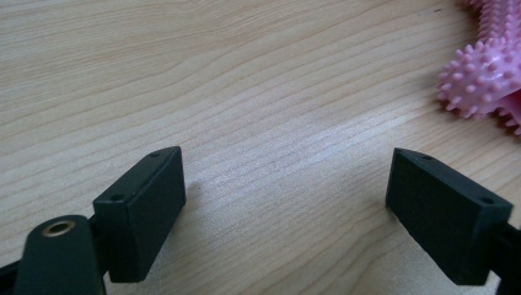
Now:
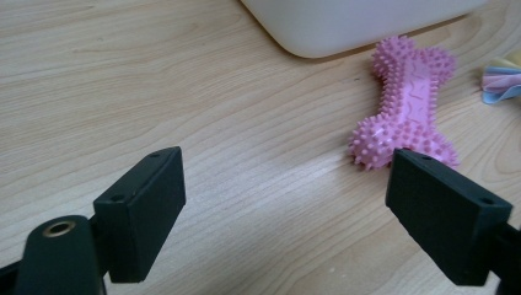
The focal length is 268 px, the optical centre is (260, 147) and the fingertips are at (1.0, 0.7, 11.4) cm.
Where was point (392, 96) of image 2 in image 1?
[507, 16]
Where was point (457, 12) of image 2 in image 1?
out of view
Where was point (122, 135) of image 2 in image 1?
[142, 71]
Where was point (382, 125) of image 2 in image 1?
[502, 50]
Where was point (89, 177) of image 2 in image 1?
[102, 118]
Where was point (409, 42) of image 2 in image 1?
out of view
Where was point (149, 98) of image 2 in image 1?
[175, 30]
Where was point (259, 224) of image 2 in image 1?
[319, 182]
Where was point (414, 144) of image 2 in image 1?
out of view
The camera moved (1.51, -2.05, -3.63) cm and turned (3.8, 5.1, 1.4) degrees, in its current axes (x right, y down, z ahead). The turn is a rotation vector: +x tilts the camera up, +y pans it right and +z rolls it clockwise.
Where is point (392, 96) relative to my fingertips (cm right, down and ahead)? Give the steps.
Match in image 1: (507, 16)
Lens distortion: small
Without the rotation = (507, 16) rotated by (-3.8, -5.1, -1.4) degrees = (457, 41)
Disparity in x = 457 - 392 = 65 px
Pixels from centre = 457 - 260 = 197 px
Depth = (focal length · move right - pixels from centre · move ahead) / disparity = (268 · 1.51 - 197 · (-3.63)) / 65 = (404.68 - (-715.11)) / 65 = 1119.79 / 65 = 17.2 cm
Right of the camera = (x - centre x) · depth / focal length = (392 - 260) · 17.2 / 268 = 8.5 cm
Down from the camera = (y - centre y) · depth / focal length = (96 - 147) · 17.2 / 268 = -3.3 cm
Offset = (right, down, depth) - fingertips = (8.5, -3.3, 17.2) - (1.0, 0.7, 11.4) = (7.5, -4.0, 5.8) cm
Is that point where the fingertips would close? no
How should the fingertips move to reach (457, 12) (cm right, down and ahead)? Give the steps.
Match in image 1: out of view, so can't triangulate
Depth ≈ 25.1 cm
Right of the camera ≈ 18.7 cm
Down from the camera ≈ -12.8 cm
Offset = (right, down, depth) - fingertips = (18.7, -12.8, 25.1) - (1.0, 0.7, 11.4) = (17.7, -13.5, 13.7) cm
Is that point where the fingertips would close? no
